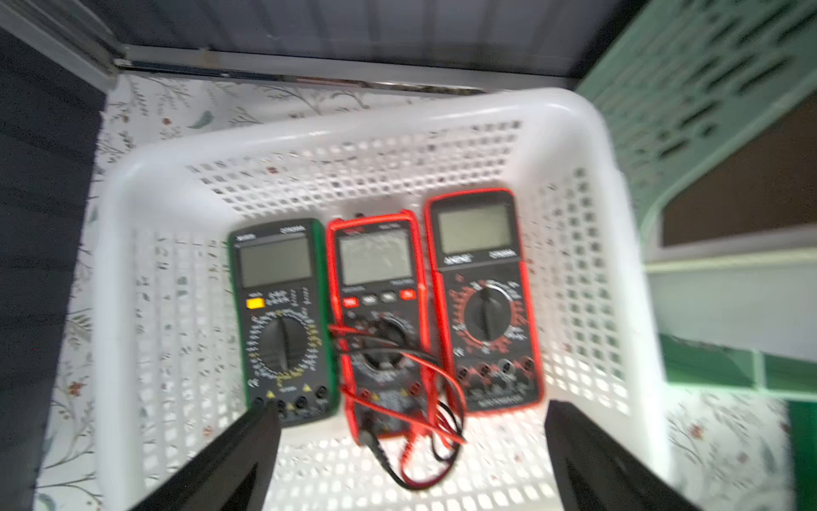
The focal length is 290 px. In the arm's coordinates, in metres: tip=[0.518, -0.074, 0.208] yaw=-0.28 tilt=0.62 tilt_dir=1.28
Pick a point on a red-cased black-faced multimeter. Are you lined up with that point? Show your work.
Red-cased black-faced multimeter: at (378, 291)
Where the gripper would land if it went straight down: (406, 352)
Gap right in the image ≈ -0.022 m
Gap up in the image ≈ 0.043 m
Image right, in the arm's axes = (cos(yaw), sin(yaw)) = (cos(-0.28), sin(-0.28)) = (0.961, -0.276)
Image up, in the arm's axes = (-sin(yaw), cos(yaw)) = (0.276, 0.961)
Move = gap right × image right + gap up × image up = -0.022 × (0.961, -0.276) + 0.043 × (0.276, 0.961) = (-0.009, 0.047) m
Target = tip + move = (0.518, -0.074) + (-0.009, 0.047) = (0.509, -0.027) m
Length of the move = √((-0.009)² + 0.047²) = 0.048 m
Lined up (within 0.02 m)? 0.048 ≥ 0.02, so no
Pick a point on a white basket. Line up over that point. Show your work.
White basket: at (367, 162)
Where the gripper would land if it went straight down: (406, 352)
Gap right in the image ≈ -0.031 m
Gap up in the image ≈ 0.139 m
Image right, in the arm's axes = (cos(yaw), sin(yaw)) = (cos(-0.28), sin(-0.28)) = (0.961, -0.276)
Image up, in the arm's axes = (-sin(yaw), cos(yaw)) = (0.276, 0.961)
Move = gap right × image right + gap up × image up = -0.031 × (0.961, -0.276) + 0.139 × (0.276, 0.961) = (0.009, 0.142) m
Target = tip + move = (0.518, -0.074) + (0.009, 0.142) = (0.527, 0.068) m
Length of the move = √(0.009² + 0.142²) = 0.142 m
Lined up before moving (within 0.02 m)? 0.142 ≥ 0.02, so no
